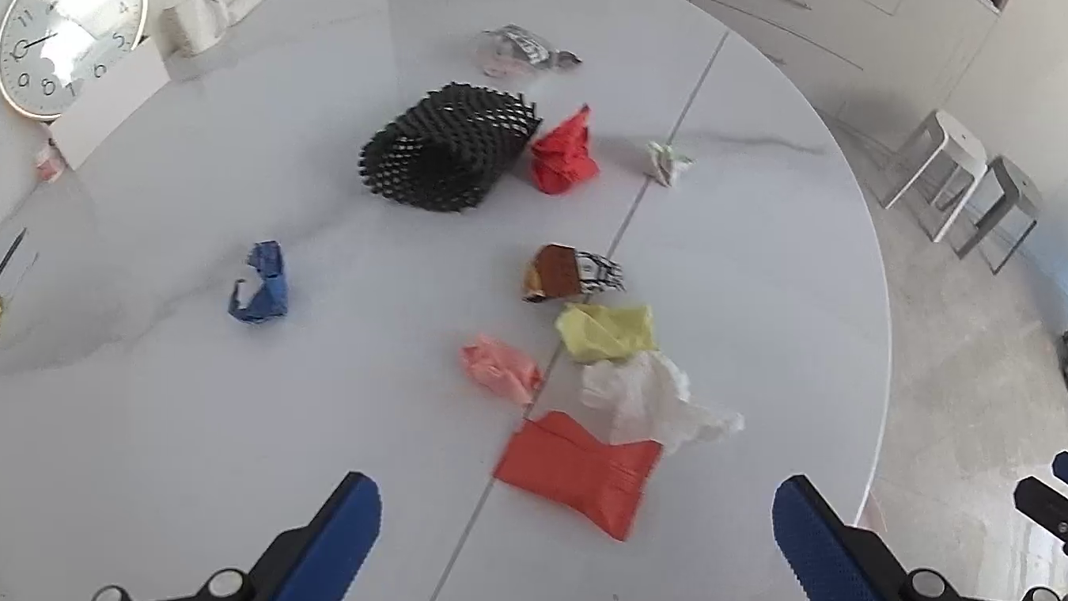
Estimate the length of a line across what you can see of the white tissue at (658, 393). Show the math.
True span ≈ 5.9 cm
Endpoints: (649, 352), (672, 451)
Apparent span = sqrt((672 - 649)^2 + (451 - 352)^2) = 102 px
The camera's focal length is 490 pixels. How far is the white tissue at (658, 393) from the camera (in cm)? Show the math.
Depth = focal length * true span / apparent span = 490 * 5.9 / 102 = 28.3 cm
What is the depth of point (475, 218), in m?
0.351
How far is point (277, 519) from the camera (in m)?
0.237
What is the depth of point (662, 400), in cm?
27.3
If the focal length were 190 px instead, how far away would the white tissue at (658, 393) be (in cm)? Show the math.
Depth = focal length * true span / apparent span = 190 * 5.9 / 102 = 11.0 cm
